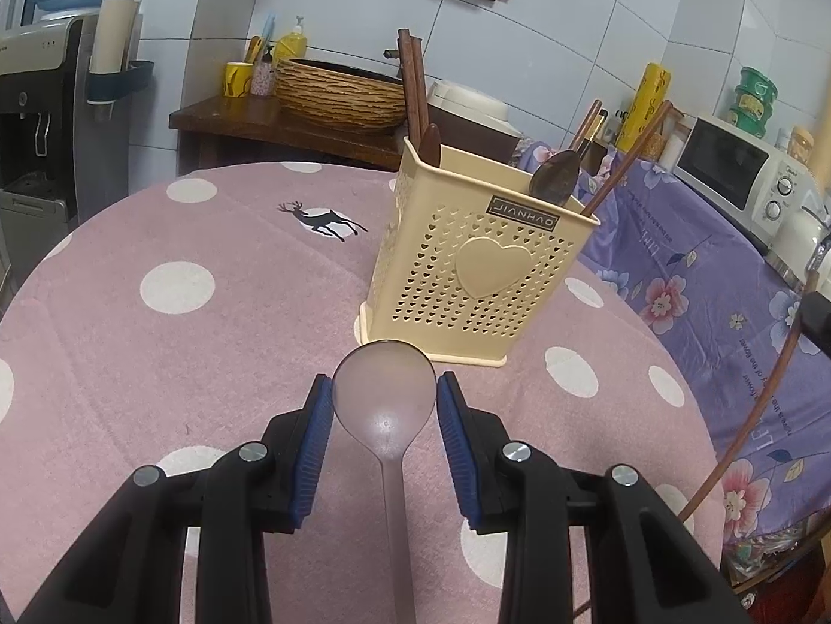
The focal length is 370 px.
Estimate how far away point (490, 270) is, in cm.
24.1
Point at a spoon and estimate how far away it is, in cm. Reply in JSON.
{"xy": [383, 388], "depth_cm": 11.6}
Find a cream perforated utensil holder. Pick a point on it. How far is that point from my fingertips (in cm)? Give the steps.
Where the fingertips would meet: pixel (385, 384), depth ≈ 13.1 cm
Cream perforated utensil holder: pixel (473, 253), depth ≈ 23.1 cm
Forward = object depth − fingertip depth = 23.1 − 13.1 = 10.0 cm
Right of the fingertips ≈ 5.6 cm
Down from the fingertips ≈ -5.8 cm
Straight-line distance = √(forward² + right² + down²) = √(10.0² + 5.6² + (-5.8)²) = 12.8 cm
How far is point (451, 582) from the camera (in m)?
0.154
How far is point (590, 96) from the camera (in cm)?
106.2
